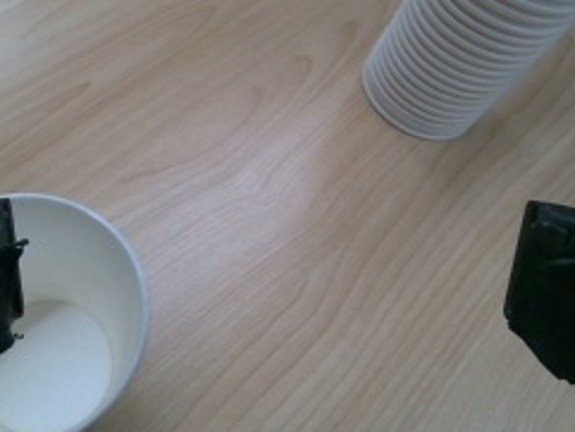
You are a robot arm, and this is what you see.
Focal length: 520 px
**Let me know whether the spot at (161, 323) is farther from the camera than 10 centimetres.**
yes

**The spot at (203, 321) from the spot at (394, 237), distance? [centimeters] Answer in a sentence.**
Going straight from the spot at (203, 321) to the spot at (394, 237) covers 10.9 centimetres.

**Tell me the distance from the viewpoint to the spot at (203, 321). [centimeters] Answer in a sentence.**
Looking through the camera, the spot at (203, 321) is about 22.7 centimetres away.

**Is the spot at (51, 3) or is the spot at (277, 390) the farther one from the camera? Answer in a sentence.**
Ranking the spot at (51, 3) and the spot at (277, 390) by depth, the farther comes out as the spot at (51, 3).

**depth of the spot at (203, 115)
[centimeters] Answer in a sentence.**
In camera coordinates, the spot at (203, 115) has a depth of 27.7 centimetres.

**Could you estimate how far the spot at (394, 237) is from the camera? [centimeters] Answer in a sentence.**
Seen from the camera, the spot at (394, 237) lies at a depth of 27.6 centimetres.

